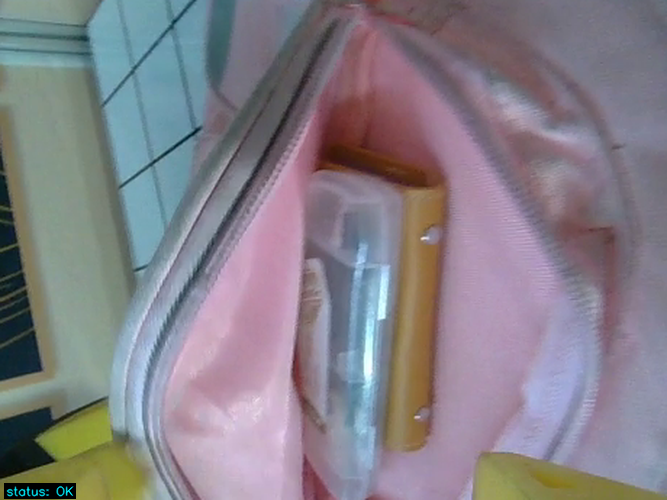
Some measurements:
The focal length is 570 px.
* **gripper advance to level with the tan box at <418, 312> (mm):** 105
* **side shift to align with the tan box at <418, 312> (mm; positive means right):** +47
